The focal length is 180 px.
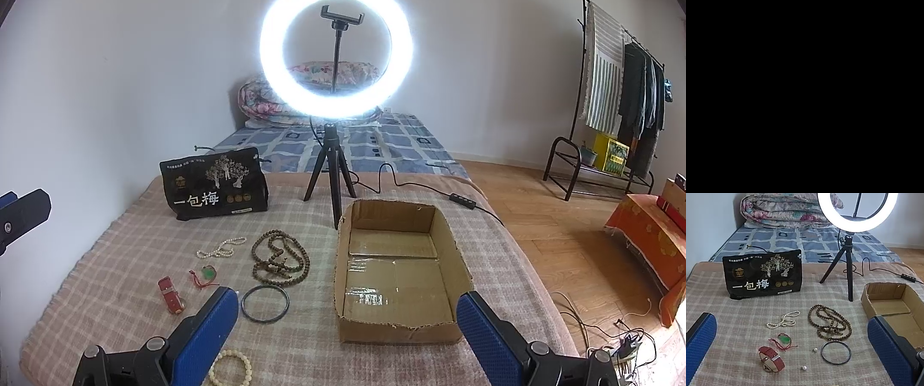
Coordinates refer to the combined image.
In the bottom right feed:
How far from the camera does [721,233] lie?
952 mm

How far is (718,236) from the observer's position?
92.4cm

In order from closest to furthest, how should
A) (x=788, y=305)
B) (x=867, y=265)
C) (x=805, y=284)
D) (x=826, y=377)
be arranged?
(x=826, y=377), (x=788, y=305), (x=805, y=284), (x=867, y=265)

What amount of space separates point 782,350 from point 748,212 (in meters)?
1.07

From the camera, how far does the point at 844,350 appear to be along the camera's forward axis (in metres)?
0.42

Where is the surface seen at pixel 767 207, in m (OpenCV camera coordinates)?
(-0.266, -0.577, 1.183)

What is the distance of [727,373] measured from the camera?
13.37 inches

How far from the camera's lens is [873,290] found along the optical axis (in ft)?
1.85

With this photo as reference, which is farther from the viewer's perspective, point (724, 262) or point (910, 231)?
point (910, 231)

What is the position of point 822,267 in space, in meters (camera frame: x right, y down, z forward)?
(0.075, -0.092, 0.765)

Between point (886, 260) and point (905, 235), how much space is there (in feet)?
4.57

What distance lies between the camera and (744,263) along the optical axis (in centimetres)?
51.1

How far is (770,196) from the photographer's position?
1.13 metres

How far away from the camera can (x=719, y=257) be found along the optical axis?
839 mm

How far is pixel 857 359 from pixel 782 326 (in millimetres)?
208

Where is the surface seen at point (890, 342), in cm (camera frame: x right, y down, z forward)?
(4.5, 2.9, 8.6)

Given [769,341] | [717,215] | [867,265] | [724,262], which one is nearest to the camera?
[769,341]

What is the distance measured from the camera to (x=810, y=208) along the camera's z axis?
48.33 inches

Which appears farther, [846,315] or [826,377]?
[846,315]

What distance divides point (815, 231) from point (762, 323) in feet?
3.10

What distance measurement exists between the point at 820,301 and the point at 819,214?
0.92 metres

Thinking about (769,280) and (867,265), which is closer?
(769,280)

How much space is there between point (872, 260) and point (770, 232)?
0.69 m
